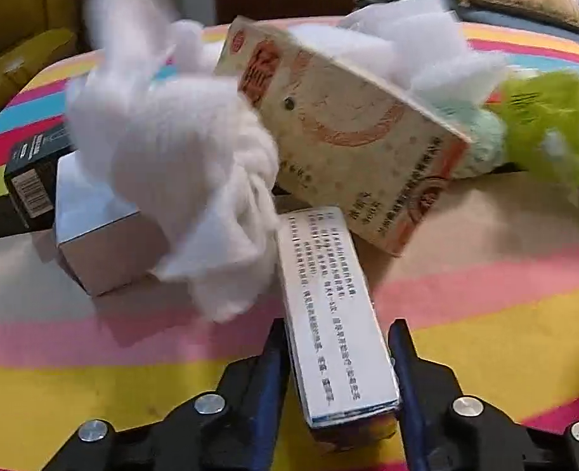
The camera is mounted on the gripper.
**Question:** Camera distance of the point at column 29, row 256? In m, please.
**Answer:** 0.180 meters

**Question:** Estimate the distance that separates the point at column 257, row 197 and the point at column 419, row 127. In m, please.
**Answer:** 0.058 meters

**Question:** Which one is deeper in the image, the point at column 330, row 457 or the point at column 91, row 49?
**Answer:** The point at column 91, row 49

